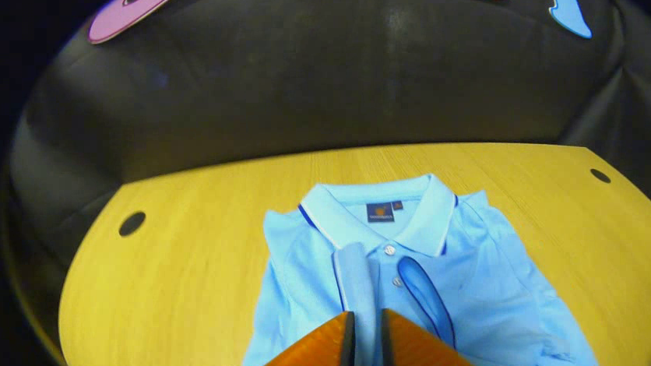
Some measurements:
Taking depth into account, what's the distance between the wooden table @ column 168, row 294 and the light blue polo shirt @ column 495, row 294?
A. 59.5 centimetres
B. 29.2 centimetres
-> B
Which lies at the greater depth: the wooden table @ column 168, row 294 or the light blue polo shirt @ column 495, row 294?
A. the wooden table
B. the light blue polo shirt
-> A
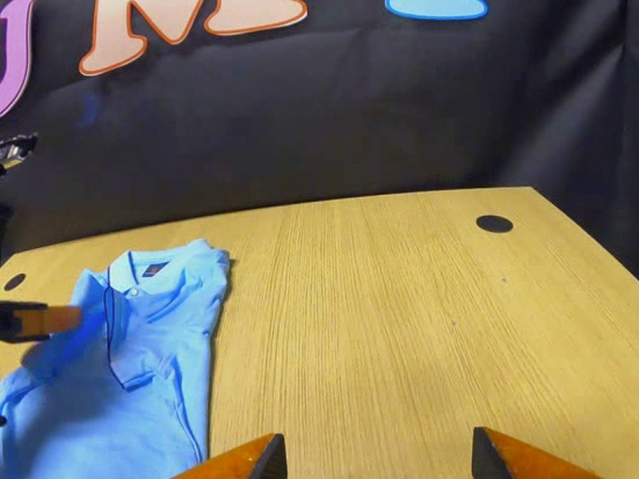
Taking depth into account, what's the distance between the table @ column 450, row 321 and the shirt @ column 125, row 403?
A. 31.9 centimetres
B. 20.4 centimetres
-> A
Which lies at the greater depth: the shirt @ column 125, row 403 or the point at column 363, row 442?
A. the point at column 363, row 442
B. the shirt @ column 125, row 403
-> B
